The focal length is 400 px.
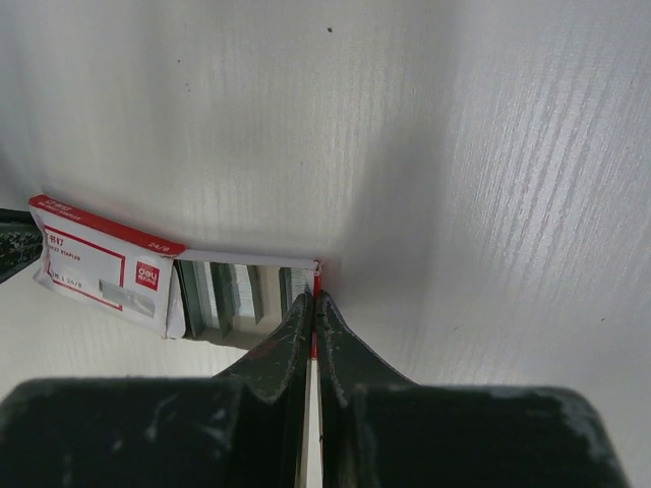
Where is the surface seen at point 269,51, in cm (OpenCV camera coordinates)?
(-1.7, -5.9, 12.0)

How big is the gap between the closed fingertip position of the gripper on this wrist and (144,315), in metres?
0.073

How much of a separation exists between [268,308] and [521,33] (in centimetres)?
12.0

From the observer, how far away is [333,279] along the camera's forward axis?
14.4cm

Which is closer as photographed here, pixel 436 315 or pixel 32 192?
pixel 436 315

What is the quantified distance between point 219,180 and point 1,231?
87mm

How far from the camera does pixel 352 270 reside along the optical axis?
141 millimetres

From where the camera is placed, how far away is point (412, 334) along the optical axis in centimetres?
14.4

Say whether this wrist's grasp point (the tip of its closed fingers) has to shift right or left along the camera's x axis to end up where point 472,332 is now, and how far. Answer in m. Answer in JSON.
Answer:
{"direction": "right", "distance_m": 0.055}

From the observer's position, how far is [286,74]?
0.398 ft

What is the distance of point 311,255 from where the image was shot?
143 mm

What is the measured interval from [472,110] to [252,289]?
9.7 centimetres

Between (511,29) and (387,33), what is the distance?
0.105ft

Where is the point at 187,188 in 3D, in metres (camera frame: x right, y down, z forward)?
(-0.051, -0.022, 0.146)

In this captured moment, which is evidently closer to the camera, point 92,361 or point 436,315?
point 436,315

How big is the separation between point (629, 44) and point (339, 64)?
2.87 inches

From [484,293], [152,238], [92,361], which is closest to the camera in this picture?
[484,293]

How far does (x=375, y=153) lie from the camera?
12.3 centimetres

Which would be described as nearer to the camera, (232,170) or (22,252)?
(232,170)

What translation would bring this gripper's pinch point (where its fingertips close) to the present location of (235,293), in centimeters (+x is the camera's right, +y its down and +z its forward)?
(-3.1, -0.2, 0.7)

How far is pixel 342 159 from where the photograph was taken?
12.7 cm

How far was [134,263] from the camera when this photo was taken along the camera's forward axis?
0.153 m

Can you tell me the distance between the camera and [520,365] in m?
0.137

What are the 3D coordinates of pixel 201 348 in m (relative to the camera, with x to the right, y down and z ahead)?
(-0.055, 0.045, 0.177)

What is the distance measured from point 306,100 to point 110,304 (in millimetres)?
118

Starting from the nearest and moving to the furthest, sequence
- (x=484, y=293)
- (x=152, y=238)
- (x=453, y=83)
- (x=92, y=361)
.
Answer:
(x=453, y=83)
(x=484, y=293)
(x=152, y=238)
(x=92, y=361)

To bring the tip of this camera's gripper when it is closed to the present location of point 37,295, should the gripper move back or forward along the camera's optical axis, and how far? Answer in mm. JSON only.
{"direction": "forward", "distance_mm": 45}
